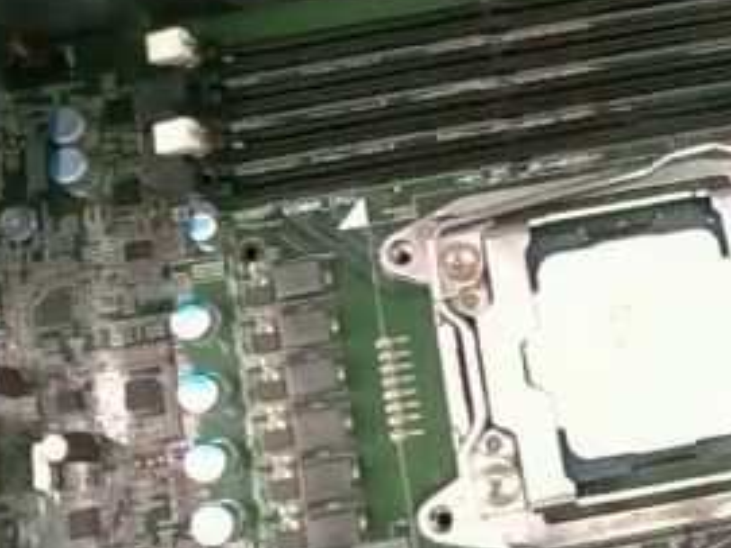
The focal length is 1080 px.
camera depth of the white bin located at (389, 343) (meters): No white bin visible.
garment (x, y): Not found.
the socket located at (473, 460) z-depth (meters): 0.22
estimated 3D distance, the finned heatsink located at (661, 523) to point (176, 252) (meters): Not visible.
